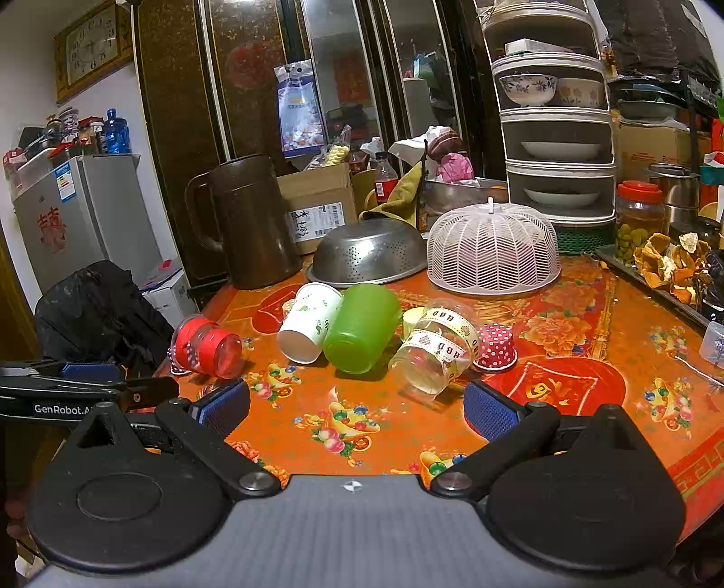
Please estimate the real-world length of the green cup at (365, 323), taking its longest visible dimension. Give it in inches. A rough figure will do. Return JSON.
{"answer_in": 4}

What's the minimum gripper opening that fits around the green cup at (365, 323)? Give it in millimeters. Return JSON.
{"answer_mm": 58}

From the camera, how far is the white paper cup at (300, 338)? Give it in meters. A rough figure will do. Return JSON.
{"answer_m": 0.35}

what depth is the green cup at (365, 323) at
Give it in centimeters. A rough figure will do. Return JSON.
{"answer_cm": 33}

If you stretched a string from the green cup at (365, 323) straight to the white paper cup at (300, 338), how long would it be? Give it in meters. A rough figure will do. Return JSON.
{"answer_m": 0.07}

